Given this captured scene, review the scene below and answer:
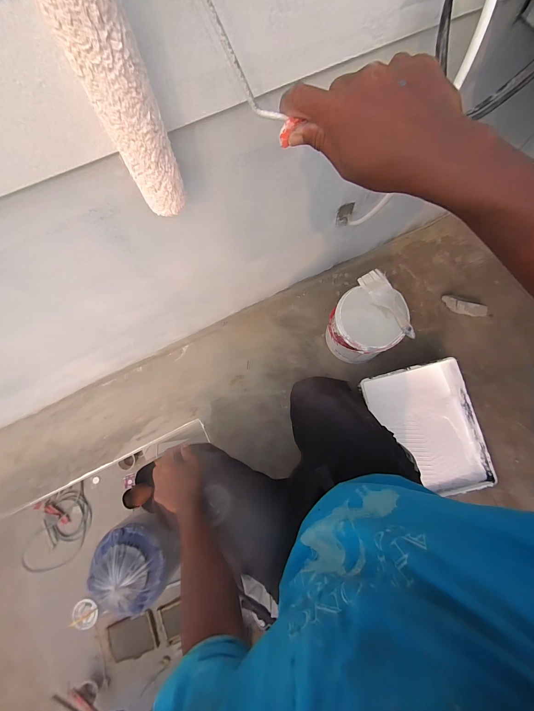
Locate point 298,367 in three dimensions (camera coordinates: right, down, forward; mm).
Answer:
(99, 38, 856)

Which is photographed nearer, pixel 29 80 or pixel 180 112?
pixel 29 80

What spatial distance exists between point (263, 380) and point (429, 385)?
1.567 ft

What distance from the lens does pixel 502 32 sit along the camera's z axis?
421mm

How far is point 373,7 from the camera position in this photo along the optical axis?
295mm

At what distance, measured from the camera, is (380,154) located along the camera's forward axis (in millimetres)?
221

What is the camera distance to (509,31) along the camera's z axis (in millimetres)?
416

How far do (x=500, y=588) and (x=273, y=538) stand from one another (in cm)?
41.7

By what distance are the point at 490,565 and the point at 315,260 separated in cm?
78.5

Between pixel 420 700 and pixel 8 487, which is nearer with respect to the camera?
pixel 420 700

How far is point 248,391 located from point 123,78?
0.70 metres

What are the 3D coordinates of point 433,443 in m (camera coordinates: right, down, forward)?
(0.473, 0.251, 0.780)

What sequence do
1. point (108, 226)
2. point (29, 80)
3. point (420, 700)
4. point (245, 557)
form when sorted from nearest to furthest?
1. point (420, 700)
2. point (29, 80)
3. point (108, 226)
4. point (245, 557)

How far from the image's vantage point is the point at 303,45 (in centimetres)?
29.6

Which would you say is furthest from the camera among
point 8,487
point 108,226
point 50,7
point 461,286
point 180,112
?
point 461,286

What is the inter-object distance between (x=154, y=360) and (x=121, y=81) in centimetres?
71.4

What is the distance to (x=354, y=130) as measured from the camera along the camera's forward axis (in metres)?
0.22

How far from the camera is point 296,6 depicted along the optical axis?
26.7cm

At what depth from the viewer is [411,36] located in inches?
13.44

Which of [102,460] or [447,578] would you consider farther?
[102,460]

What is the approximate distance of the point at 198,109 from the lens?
30.3cm

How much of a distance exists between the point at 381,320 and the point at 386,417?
0.924 ft

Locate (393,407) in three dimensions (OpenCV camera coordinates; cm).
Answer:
(34.8, 14.3, 75.7)
